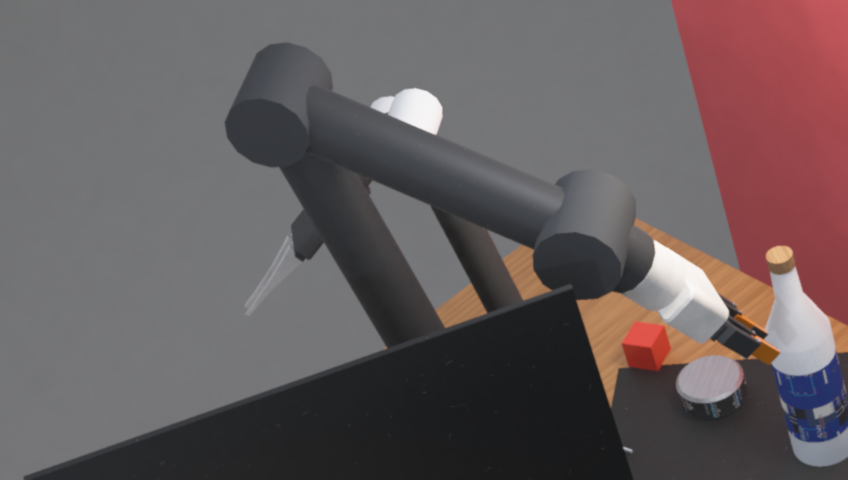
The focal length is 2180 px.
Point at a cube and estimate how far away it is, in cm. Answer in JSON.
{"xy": [646, 346], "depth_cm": 277.2}
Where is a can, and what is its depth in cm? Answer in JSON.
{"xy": [711, 387], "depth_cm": 269.1}
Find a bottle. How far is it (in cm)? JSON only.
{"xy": [806, 368], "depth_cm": 248.9}
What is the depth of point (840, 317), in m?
3.25
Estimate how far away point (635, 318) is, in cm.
288.9
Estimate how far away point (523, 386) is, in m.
2.23
